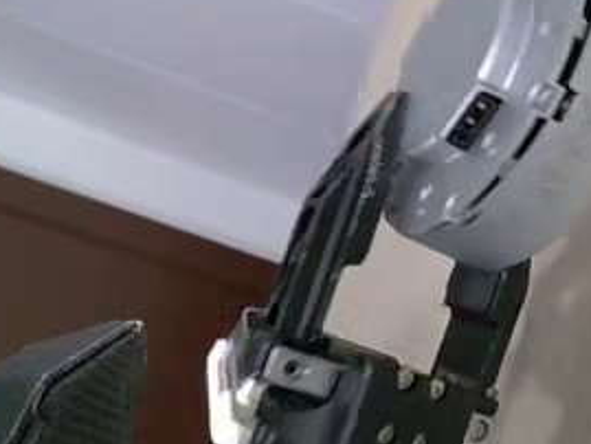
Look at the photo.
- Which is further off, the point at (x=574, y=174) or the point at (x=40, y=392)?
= point at (x=574, y=174)
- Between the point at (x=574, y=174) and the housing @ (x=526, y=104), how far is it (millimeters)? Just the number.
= 21
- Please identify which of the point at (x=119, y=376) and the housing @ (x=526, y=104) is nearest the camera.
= point at (x=119, y=376)
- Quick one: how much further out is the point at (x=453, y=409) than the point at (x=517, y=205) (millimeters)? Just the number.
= 32
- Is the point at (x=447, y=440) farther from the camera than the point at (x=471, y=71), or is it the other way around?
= point at (x=447, y=440)
